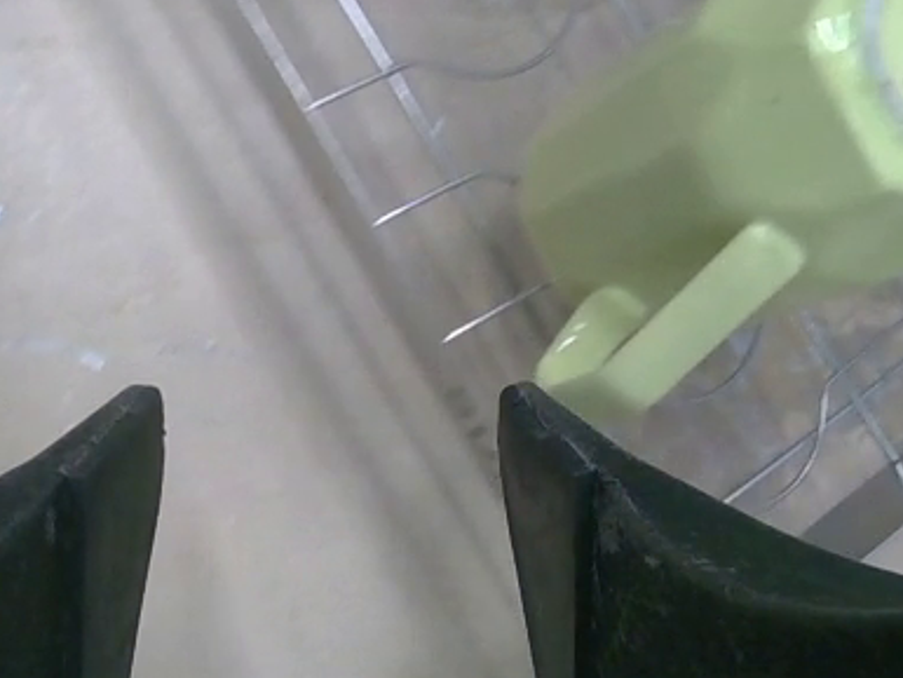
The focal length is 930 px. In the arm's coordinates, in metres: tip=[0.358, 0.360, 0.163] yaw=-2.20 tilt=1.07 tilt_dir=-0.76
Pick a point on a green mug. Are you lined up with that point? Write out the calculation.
Green mug: at (850, 113)
Going straight down, the gripper lands at: (227, 428)
Gap right in the image ~ 0.096 m
Gap up in the image ~ 0.053 m
Image right, in the arm's axes = (cos(yaw), sin(yaw)) = (cos(-2.20), sin(-2.20)) = (-0.589, -0.808)
Image up, in the arm's axes = (-sin(yaw), cos(yaw)) = (0.808, -0.589)
Move = gap right * image right + gap up * image up = 0.096 * (-0.589, -0.808) + 0.053 * (0.808, -0.589) = (-0.014, -0.109) m
Target = tip + move = (0.358, 0.360) + (-0.014, -0.109) = (0.344, 0.251) m
Length of the move = sqrt((-0.014)**2 + (-0.109)**2) = 0.110 m
Lined up (within 0.02 m)? 0.110 >= 0.02, so no
